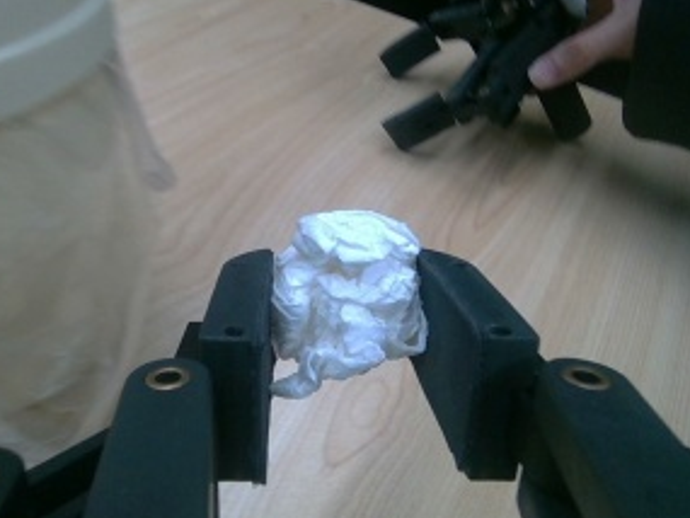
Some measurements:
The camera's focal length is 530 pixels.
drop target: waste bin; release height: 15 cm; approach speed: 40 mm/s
Is the crumpled white paper ball at pixel (347, 294) less than 7 in away from where the picture was taken?
yes
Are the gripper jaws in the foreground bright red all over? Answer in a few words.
No, they're black.
Estimate the extra distance from the camera to the table at pixel (284, 119) compared with the spot at pixel (119, 95). Tell me briefly.
About 7.7 in.
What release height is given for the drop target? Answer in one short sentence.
The release height is 15 cm.
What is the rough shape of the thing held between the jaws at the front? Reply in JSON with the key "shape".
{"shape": "irregular crumpled ball"}
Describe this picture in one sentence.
A black gripper holds a crumpled white wad of paper or tissue above a light wood surface, with a pale container on the left and a hand by another black gripper at the back.
